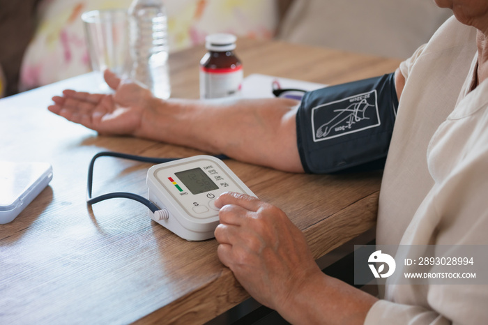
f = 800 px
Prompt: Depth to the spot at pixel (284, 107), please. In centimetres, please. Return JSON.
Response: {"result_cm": 112.4}

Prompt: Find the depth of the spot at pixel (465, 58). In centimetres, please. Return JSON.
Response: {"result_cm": 96.2}

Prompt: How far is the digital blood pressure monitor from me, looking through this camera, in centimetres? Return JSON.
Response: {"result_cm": 93.2}

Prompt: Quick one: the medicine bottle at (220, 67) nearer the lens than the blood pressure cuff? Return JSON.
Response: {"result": false}

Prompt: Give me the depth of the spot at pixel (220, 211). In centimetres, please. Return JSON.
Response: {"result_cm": 90.1}

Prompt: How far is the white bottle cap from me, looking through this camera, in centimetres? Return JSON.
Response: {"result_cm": 121.6}

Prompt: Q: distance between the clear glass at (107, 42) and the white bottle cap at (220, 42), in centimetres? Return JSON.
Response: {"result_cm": 20.8}

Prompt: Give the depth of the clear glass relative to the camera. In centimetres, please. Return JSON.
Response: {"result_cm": 130.5}

